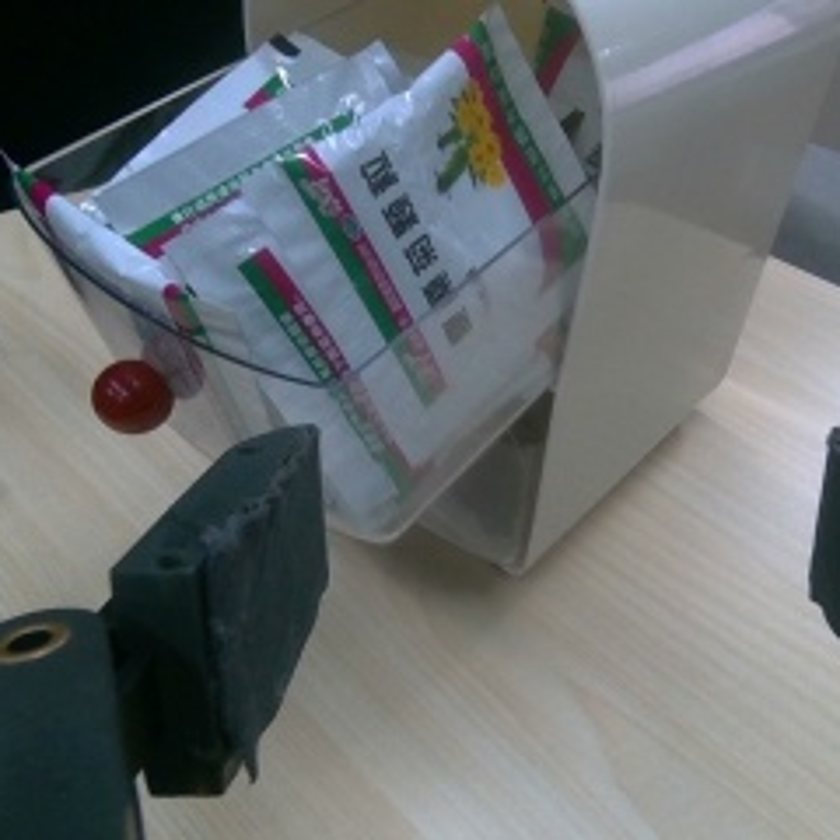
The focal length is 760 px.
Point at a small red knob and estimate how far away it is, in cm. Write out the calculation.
Location: (131, 397)
Edge pixels: (133, 362), (133, 432)
Apparent size = 432 − 362 = 70 px
Real size ≈ 1.6 cm
Depth = focal length × real size ÷ apparent size = 760 × 1.6 ÷ 70 = 17.4 cm
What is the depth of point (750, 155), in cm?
23.6
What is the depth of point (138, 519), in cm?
29.5
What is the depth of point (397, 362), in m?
0.160
